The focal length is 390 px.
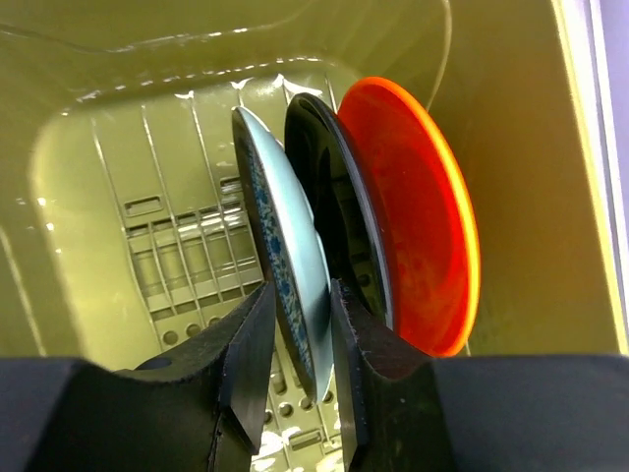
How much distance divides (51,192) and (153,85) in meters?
0.09

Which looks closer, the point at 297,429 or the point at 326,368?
the point at 326,368

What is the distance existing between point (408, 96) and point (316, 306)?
0.291 ft

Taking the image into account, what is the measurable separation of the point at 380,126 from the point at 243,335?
0.13m

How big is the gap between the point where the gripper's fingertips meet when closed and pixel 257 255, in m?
0.12

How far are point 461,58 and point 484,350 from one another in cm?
17.4

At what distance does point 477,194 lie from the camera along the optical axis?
0.21 m

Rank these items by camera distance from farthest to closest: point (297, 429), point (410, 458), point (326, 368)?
point (297, 429), point (326, 368), point (410, 458)

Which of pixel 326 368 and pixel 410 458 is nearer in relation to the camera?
pixel 410 458

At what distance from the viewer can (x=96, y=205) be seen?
0.784 feet

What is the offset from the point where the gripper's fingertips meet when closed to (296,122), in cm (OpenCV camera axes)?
(-0.4, -7.4, 3.5)

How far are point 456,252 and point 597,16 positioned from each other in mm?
365

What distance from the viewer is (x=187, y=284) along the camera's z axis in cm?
25.4

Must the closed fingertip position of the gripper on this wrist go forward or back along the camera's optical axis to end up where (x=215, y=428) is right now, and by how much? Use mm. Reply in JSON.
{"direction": "back", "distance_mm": 82}

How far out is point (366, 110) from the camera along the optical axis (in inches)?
7.54

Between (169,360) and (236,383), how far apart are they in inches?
0.56

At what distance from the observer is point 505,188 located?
0.621ft

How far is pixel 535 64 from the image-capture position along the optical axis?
15.2 centimetres

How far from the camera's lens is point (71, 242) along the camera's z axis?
0.775ft

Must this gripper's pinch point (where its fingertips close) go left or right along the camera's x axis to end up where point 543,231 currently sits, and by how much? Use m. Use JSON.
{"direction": "right", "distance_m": 0.107}

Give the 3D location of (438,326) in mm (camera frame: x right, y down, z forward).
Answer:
(55, 39, 174)

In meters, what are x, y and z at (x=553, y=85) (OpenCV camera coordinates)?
(0.091, -0.059, 0.147)

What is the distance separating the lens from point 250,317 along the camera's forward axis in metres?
0.10

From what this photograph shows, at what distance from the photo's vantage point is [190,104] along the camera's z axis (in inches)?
9.71

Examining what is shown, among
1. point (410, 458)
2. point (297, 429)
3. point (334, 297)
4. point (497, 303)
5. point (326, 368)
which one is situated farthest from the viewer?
point (297, 429)

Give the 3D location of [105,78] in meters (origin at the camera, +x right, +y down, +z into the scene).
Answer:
(-0.119, -0.091, 0.218)

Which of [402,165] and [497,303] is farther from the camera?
[497,303]
